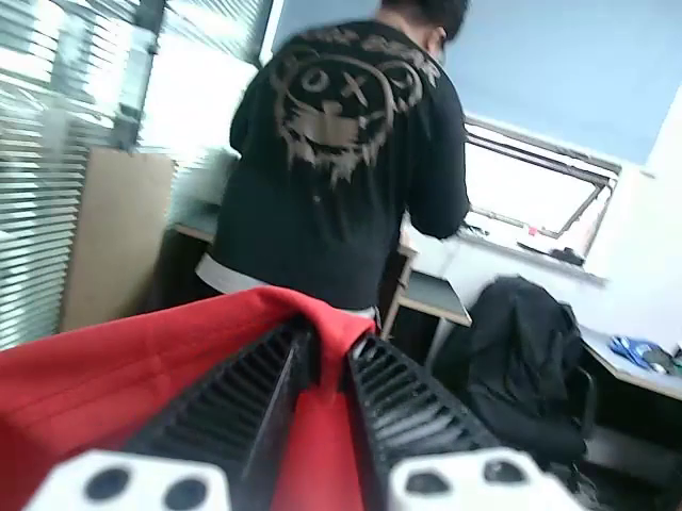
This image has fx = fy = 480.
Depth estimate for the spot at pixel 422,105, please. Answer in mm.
888
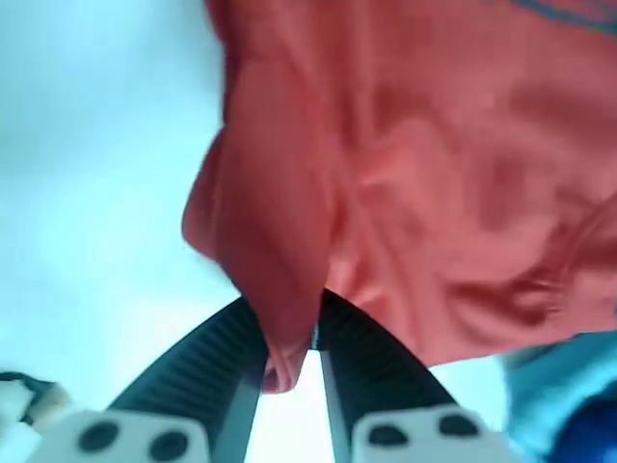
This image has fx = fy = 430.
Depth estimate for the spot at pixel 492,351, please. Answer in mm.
173
